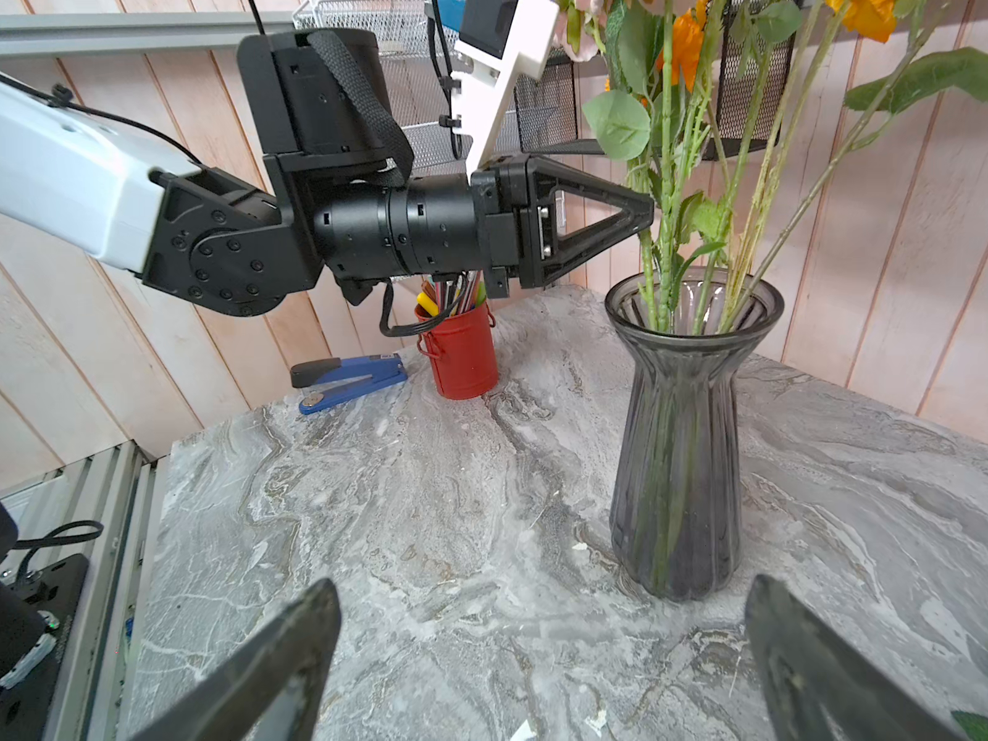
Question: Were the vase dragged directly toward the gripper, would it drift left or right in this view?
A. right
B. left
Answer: B

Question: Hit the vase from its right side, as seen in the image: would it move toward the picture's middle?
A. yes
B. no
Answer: A

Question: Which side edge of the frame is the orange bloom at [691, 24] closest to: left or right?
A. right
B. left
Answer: A

